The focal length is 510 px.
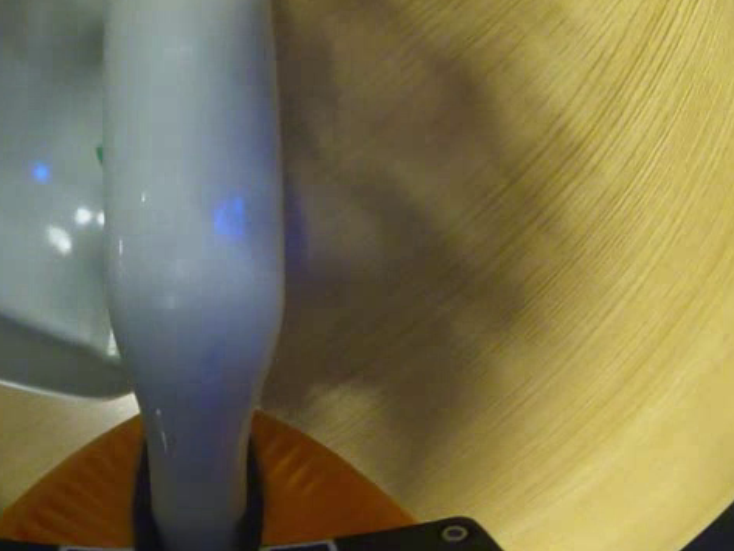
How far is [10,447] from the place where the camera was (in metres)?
0.150

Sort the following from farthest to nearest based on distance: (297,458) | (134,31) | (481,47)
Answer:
(481,47) → (297,458) → (134,31)

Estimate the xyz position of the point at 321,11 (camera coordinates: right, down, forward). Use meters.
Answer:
(-0.009, -0.099, 0.146)

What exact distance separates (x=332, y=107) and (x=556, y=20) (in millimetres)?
103

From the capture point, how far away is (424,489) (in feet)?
0.621

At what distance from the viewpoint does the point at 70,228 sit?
150 mm

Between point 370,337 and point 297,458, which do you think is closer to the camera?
point 297,458

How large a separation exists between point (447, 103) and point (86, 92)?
0.127m

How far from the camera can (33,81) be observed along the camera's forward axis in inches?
5.30

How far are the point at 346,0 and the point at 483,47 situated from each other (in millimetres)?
52

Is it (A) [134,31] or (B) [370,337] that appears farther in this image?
(B) [370,337]

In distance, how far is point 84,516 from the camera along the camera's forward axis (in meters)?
0.079

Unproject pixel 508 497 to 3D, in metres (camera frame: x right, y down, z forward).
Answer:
(0.074, 0.113, 0.202)

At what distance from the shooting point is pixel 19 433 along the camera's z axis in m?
0.150

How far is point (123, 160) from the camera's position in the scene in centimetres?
8.0

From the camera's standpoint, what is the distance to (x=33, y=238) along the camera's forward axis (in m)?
0.147

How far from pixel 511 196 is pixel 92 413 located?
174 mm

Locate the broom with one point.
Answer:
(193, 149)
